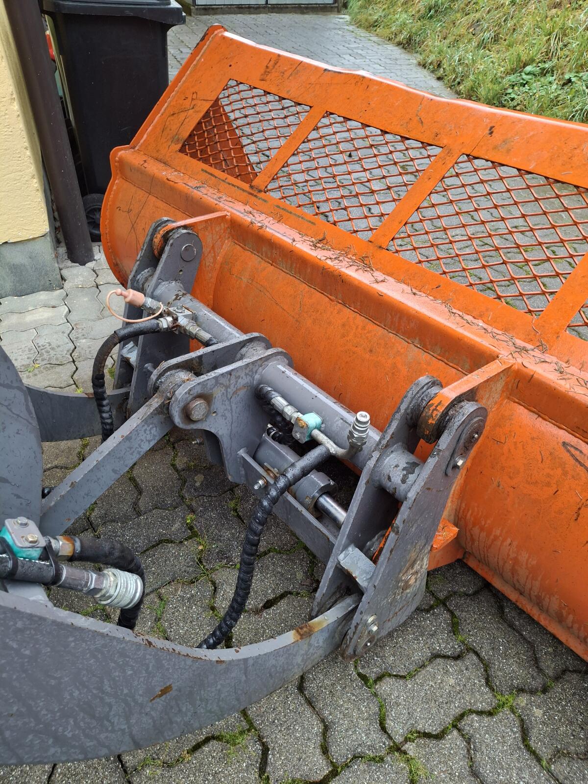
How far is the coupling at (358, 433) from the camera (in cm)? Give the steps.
Edges: (363, 411), (354, 449)
Physical size ≈ 5.6 cm
Apparent size = √((363 - 354)² + (449 - 411)²) = 39 px
Focal length ≈ 570 px
Depth = focal length · physical size / apparent size = 570 · 5.6 / 39 = 81.8 cm
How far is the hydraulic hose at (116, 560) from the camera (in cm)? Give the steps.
Edges: (73, 536), (137, 620)
Physical size ≈ 13.0 cm
Apparent size = √((137 - 73)² + (620 - 536)²) = 106 px
Depth = focal length · physical size / apparent size = 570 · 13.0 / 106 = 69.9 cm
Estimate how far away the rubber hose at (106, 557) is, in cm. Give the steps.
Edges: (73, 537), (137, 621)
Physical size ≈ 13.0 cm
Apparent size = √((137 - 73)² + (621 - 537)²) = 106 px
Depth = focal length · physical size / apparent size = 570 · 13.0 / 106 = 69.9 cm
